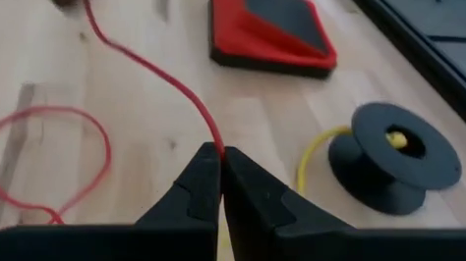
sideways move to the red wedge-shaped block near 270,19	Right by 54 mm.
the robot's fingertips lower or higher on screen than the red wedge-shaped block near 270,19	Lower.
